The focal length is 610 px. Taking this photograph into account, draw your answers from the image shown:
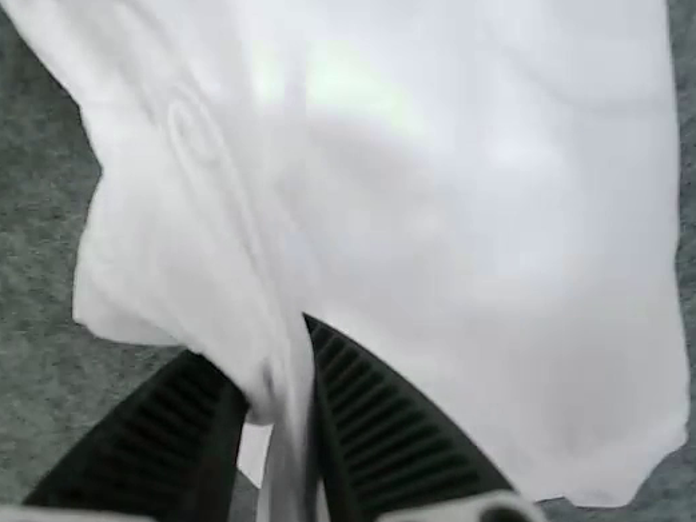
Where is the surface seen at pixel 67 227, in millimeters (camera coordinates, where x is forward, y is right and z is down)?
(165, -78, -9)

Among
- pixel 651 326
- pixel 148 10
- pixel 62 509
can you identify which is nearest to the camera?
pixel 62 509

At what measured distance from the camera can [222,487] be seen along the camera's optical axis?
99mm

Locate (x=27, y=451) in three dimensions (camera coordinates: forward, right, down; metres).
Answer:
(0.202, -0.108, 0.064)

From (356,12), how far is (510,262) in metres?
0.076

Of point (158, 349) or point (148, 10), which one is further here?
point (158, 349)

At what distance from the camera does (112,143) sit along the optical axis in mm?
149

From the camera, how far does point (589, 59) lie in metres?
0.147

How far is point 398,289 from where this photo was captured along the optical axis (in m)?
0.169

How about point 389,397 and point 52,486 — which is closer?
point 52,486

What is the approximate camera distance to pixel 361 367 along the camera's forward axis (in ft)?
0.372

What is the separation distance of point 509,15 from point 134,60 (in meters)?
0.088

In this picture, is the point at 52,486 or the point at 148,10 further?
the point at 148,10

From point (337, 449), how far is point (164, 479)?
0.085 ft

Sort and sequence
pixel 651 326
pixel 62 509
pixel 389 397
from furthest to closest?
1. pixel 651 326
2. pixel 389 397
3. pixel 62 509

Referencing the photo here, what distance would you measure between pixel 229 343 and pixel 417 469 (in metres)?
0.049

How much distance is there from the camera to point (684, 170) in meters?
0.165

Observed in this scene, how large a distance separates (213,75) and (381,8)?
0.043m

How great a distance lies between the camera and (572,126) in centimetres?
15.3

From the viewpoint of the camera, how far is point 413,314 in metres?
0.172

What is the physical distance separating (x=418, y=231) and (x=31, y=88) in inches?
4.15

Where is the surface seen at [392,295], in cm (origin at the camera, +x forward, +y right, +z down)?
(16.9, 1.2, 1.0)

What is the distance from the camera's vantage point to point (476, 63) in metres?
0.146
